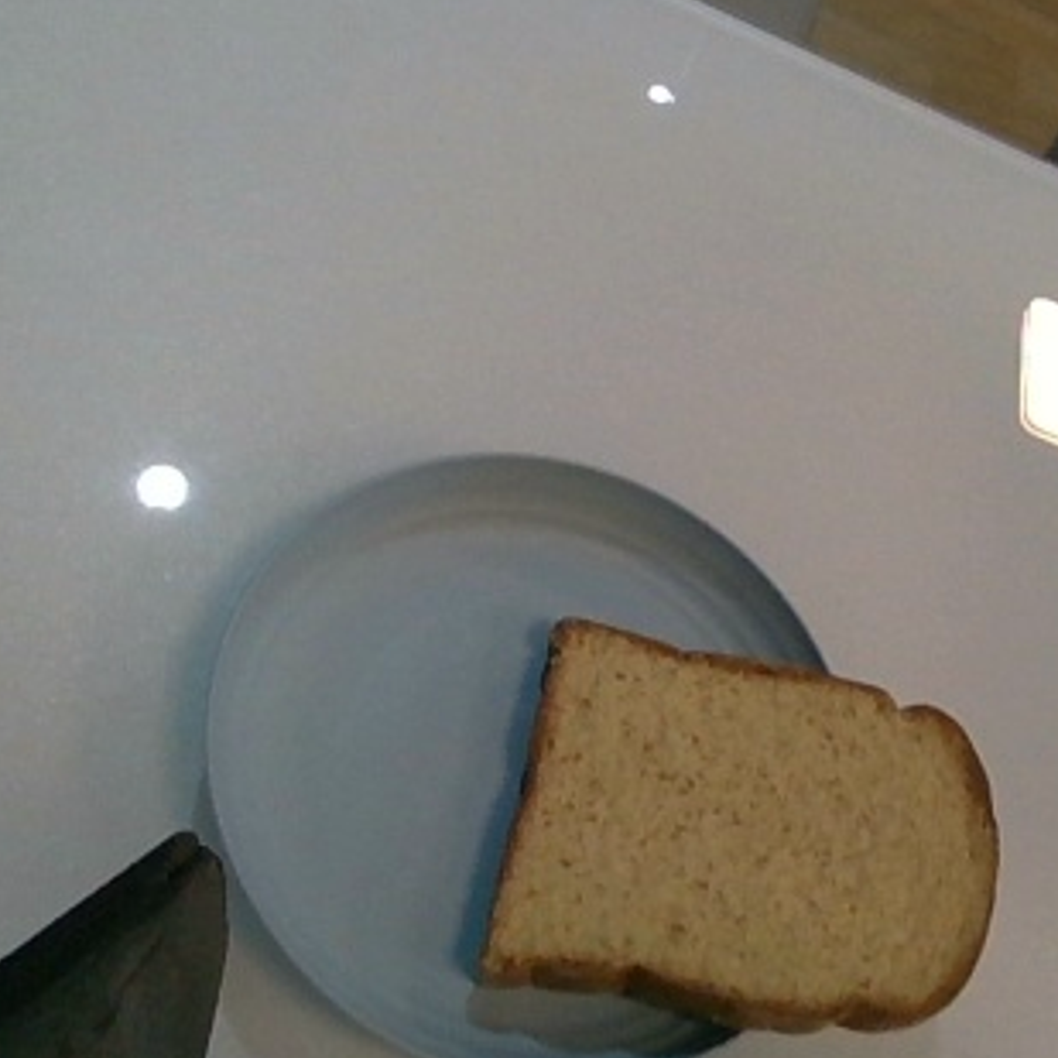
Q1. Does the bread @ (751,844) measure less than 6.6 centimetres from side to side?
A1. no

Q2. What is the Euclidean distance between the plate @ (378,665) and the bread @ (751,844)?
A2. about 12.3 centimetres

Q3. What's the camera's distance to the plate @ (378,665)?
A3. about 40.9 centimetres

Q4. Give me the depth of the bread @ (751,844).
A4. about 38.7 centimetres

